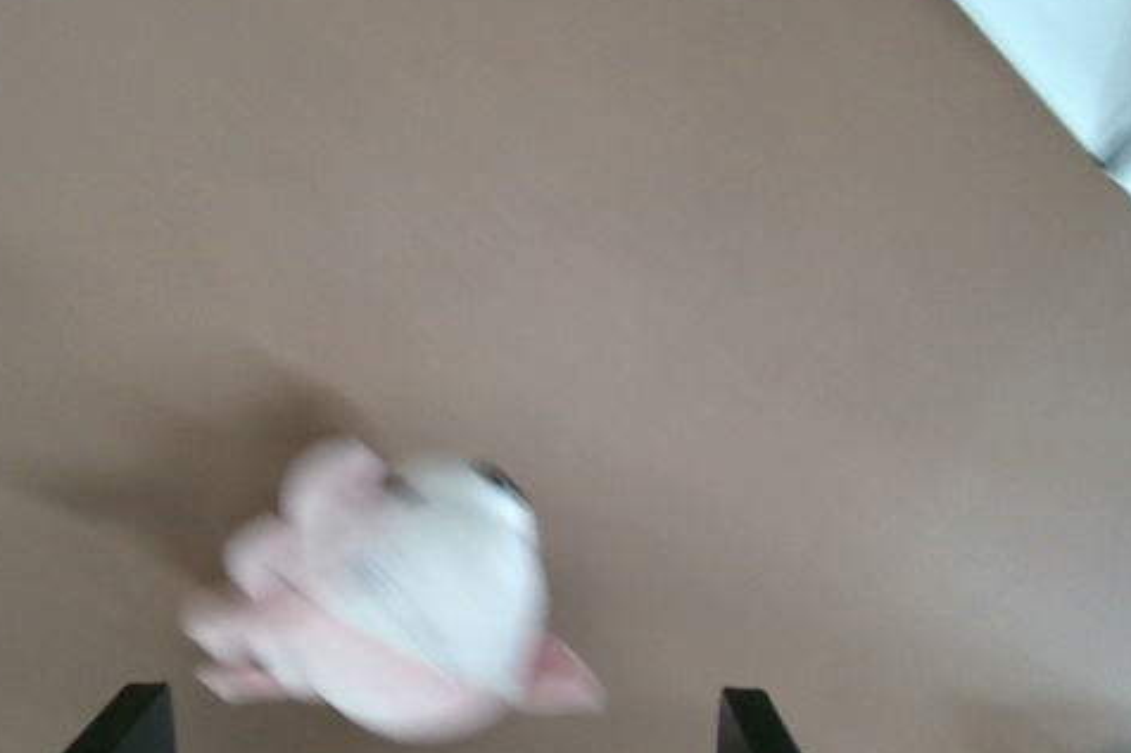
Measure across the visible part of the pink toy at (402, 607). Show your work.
True size ≈ 10.5 cm
Edge pixels: (380, 733), (428, 460)
Apparent size = √((428 - 380)² + (733 - 460)²) = 277 px
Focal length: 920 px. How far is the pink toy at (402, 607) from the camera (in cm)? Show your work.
Depth = focal length · true size / apparent size = 920 · 10.5 / 277 = 34.9 cm
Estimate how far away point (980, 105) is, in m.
0.575
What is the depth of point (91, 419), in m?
0.426
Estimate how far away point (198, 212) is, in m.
0.422
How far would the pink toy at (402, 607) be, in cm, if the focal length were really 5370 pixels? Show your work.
Depth = focal length · true size / apparent size = 5370 · 10.5 / 277 = 203.6 cm
